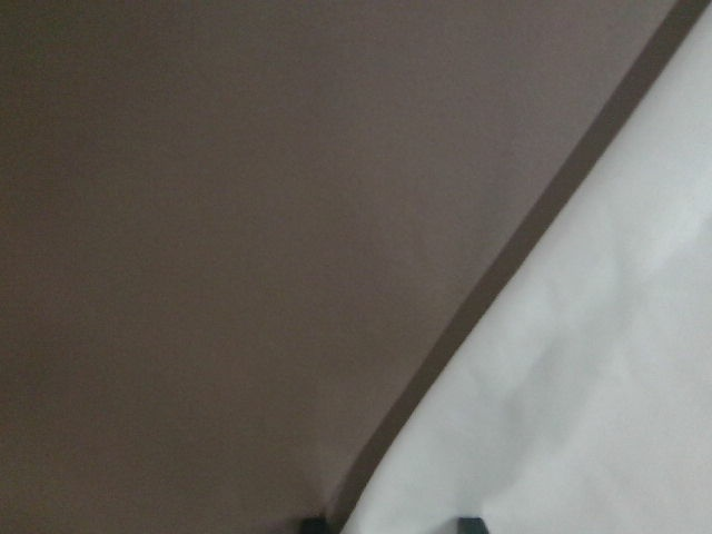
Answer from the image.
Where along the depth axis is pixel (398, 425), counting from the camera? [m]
about 0.154 m
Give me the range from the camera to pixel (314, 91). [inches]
about 5.9 in
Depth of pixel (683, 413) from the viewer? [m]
about 0.160 m
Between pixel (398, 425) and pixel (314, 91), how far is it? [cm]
about 10.1 cm
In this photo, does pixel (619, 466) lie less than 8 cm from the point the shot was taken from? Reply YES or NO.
NO
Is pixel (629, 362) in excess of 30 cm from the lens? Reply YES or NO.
NO
